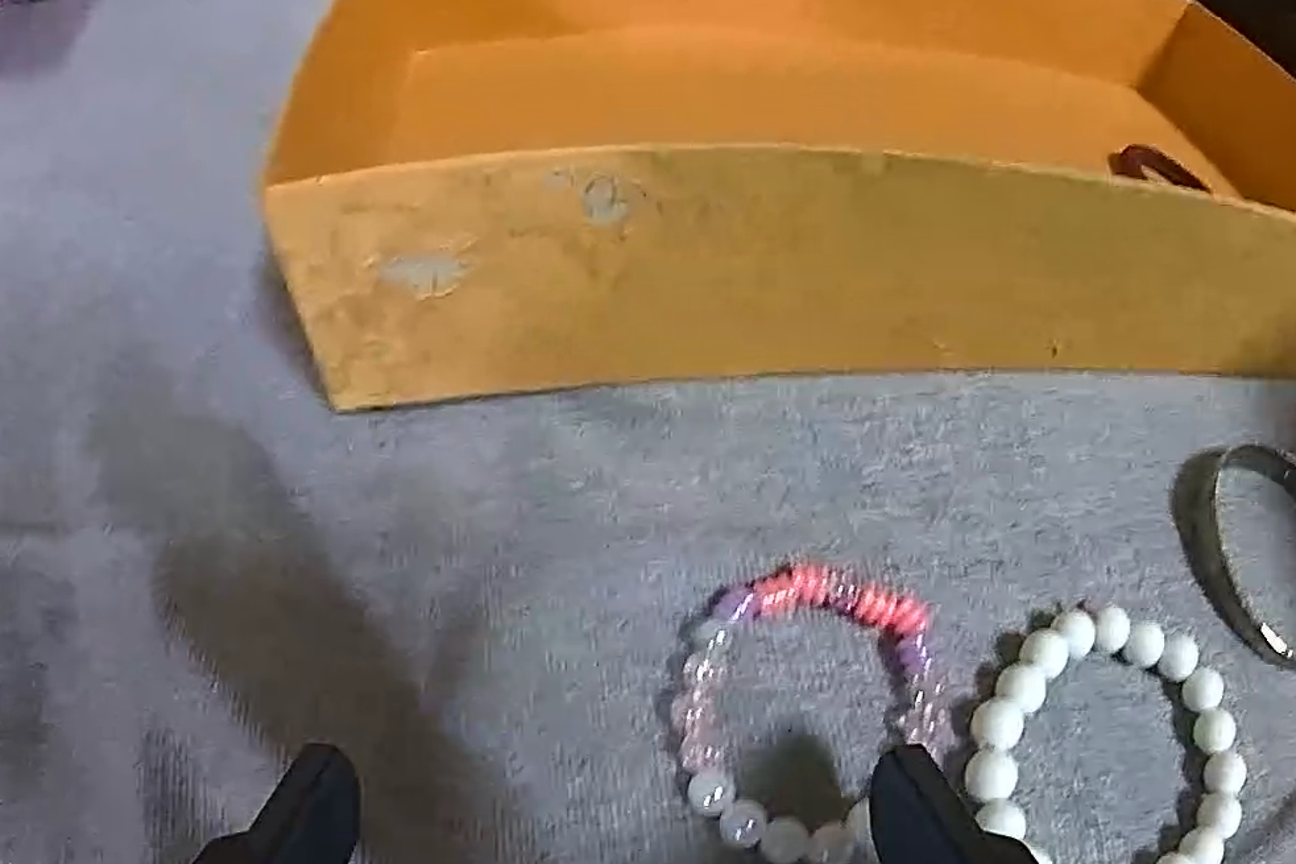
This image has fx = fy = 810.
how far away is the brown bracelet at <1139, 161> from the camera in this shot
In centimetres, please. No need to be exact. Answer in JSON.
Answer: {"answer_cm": 23}
